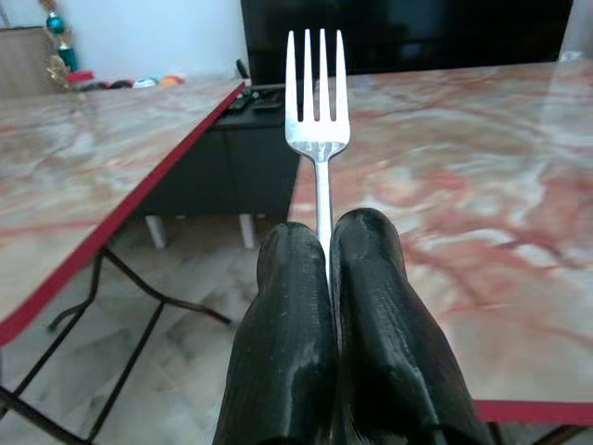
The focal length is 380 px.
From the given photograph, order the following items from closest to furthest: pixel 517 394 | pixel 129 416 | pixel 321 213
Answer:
pixel 321 213 → pixel 517 394 → pixel 129 416

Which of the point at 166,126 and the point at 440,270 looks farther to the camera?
the point at 166,126

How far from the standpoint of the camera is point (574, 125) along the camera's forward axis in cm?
45.7

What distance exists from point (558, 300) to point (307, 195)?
205 mm

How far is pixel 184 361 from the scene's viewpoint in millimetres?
1112

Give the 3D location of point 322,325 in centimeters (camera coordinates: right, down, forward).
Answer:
(0.4, 1.7, 6.3)

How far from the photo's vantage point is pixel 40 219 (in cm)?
37.2

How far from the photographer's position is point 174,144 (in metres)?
0.552

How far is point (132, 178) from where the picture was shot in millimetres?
447

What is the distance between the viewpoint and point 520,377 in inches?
7.01

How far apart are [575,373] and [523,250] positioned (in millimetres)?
97

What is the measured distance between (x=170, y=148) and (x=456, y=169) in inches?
14.77

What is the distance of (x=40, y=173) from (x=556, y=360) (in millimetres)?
563

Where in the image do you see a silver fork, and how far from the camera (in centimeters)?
(318, 135), 13.5 centimeters

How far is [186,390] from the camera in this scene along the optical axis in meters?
1.020

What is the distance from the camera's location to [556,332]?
7.83 inches

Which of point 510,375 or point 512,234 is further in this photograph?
point 512,234

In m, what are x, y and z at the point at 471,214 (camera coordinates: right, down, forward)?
(0.136, -0.006, 0.300)
